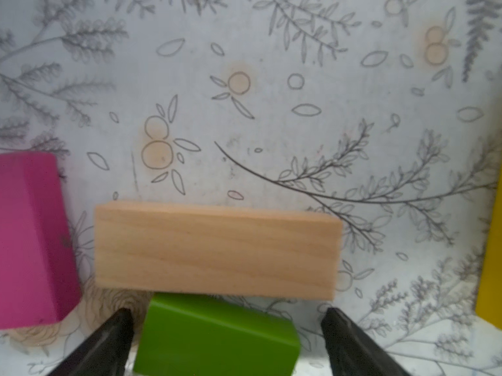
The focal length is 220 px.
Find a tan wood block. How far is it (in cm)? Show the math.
Pixel: (216, 250)
Edges: (94, 244), (339, 257)
Size in the image = √((339 − 94)² + (257 − 244)²) = 245 px
True size ≈ 9.0 cm
Depth = focal length × true size ÷ size in the image = 220 × 9.0 ÷ 245 = 8.1 cm
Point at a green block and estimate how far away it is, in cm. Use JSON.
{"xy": [216, 341], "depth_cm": 8.1}
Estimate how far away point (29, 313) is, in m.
0.083
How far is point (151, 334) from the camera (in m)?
0.081
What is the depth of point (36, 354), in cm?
9.8
